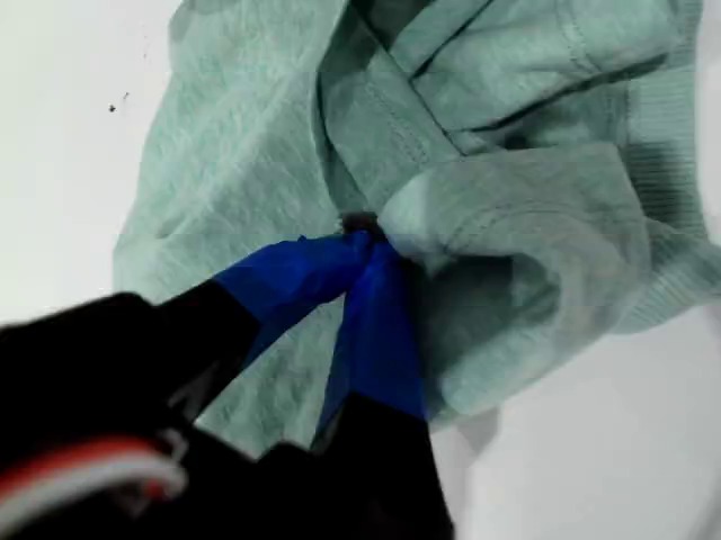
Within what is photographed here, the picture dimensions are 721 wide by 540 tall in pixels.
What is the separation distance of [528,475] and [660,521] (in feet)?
0.136

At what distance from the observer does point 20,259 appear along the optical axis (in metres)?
0.261

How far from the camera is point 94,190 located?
9.86 inches

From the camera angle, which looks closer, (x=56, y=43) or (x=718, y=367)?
(x=718, y=367)

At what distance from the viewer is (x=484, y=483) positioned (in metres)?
0.194

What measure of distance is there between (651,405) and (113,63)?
25.5cm

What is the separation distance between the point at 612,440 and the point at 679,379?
0.095 feet

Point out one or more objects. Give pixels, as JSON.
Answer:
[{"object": "tshirt", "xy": [227, 147]}]

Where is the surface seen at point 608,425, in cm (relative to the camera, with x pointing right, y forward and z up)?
(8.3, 18.4, -5.1)

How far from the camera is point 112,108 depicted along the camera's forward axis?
251mm

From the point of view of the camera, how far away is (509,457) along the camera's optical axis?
7.55 inches

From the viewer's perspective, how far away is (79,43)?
0.255 metres

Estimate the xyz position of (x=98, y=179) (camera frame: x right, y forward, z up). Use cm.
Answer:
(-11.6, 25.0, 4.1)

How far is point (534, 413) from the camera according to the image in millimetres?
190

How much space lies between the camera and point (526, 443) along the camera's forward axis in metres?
0.190

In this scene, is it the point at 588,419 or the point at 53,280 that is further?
the point at 53,280

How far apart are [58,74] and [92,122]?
31 millimetres

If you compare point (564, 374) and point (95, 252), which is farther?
point (95, 252)
